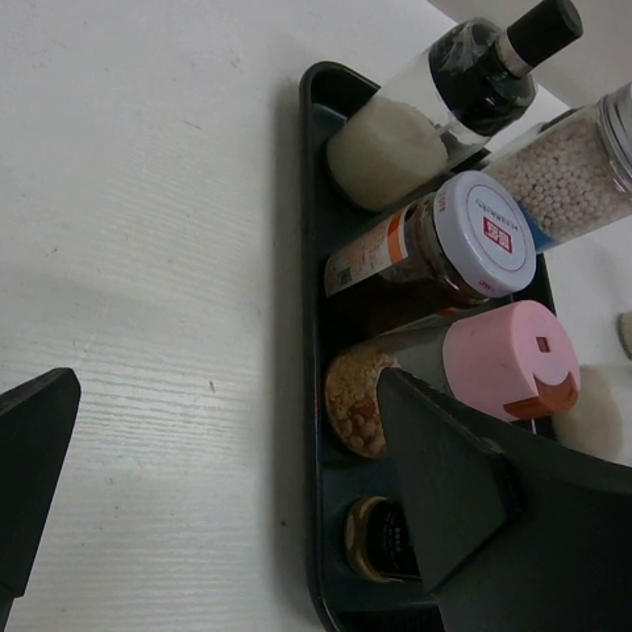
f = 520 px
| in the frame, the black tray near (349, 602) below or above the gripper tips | Below |
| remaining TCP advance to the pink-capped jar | 3.0 centimeters |
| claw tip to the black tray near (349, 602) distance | 16.4 centimeters |
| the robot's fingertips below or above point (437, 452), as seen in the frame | Above |
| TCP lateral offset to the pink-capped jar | Right: 10.6 centimeters |
